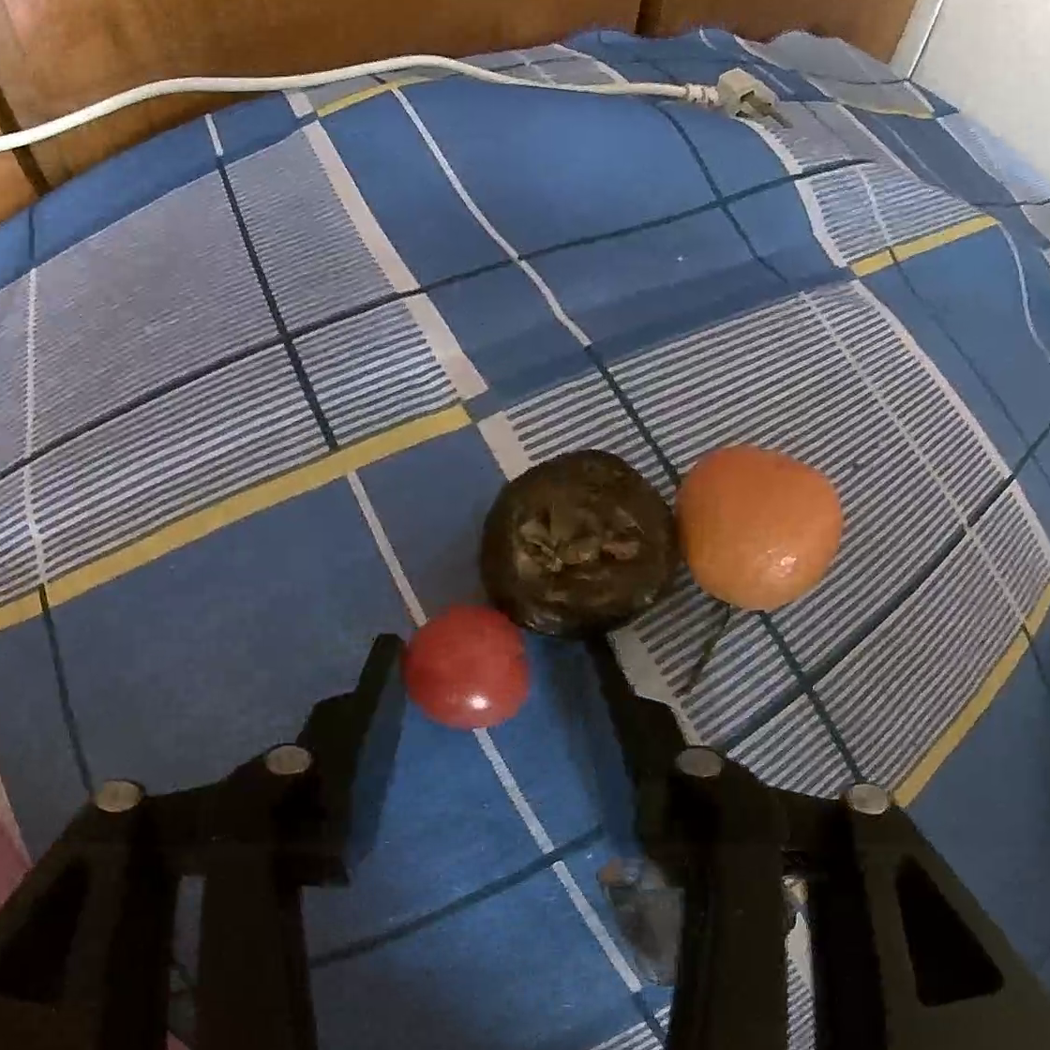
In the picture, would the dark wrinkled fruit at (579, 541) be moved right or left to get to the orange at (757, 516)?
Right.
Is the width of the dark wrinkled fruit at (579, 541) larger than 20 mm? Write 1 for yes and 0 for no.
1
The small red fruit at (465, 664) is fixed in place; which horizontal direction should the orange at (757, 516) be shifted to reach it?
Left.
